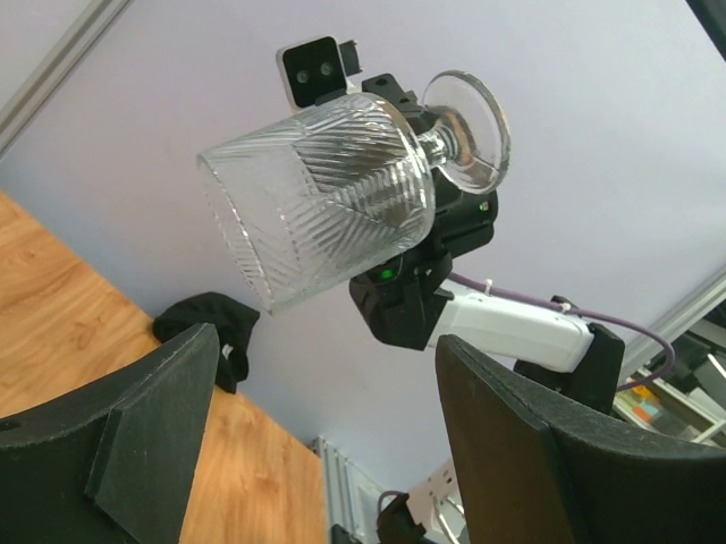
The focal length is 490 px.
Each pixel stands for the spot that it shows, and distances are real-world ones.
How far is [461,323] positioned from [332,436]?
56.6 cm

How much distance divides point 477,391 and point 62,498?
0.080 metres

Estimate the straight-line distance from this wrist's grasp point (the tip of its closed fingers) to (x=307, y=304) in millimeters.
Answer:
708

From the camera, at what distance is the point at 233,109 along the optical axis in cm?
74.8

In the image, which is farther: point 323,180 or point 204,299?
point 204,299

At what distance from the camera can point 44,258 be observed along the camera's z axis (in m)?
0.634

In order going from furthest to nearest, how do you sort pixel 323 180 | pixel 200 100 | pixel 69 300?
1. pixel 200 100
2. pixel 69 300
3. pixel 323 180

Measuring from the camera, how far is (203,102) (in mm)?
740

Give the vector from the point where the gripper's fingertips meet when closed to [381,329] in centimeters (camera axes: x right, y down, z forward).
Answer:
(2.7, 2.8, 26.4)

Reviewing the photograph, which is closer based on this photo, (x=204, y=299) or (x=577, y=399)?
(x=577, y=399)

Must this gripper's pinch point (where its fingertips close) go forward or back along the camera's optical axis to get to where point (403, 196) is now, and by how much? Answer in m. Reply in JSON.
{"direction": "forward", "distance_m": 0.029}

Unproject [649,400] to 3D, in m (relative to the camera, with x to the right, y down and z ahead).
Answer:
(2.428, 1.098, 4.313)

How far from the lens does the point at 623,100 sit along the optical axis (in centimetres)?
80.5

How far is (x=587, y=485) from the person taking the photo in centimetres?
6.4

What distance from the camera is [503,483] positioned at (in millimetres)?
93

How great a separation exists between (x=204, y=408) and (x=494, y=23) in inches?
30.76

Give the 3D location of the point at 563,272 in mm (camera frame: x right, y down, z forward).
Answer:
(345, 1, 874)

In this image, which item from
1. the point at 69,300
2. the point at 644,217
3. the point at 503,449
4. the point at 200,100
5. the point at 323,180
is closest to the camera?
the point at 503,449

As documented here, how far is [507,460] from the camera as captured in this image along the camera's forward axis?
0.090 m

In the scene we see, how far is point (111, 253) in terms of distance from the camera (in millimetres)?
780

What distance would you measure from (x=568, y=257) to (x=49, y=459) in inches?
35.47

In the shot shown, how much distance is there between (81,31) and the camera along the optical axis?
2.201 feet

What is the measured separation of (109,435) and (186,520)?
503mm

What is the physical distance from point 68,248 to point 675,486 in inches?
34.86

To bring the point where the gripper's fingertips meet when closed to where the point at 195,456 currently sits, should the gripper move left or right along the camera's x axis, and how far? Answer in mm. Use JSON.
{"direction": "left", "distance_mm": 32}

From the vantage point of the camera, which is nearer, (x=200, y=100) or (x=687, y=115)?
(x=200, y=100)

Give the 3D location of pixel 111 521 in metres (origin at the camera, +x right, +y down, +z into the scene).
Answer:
(-0.041, 0.041, 0.076)
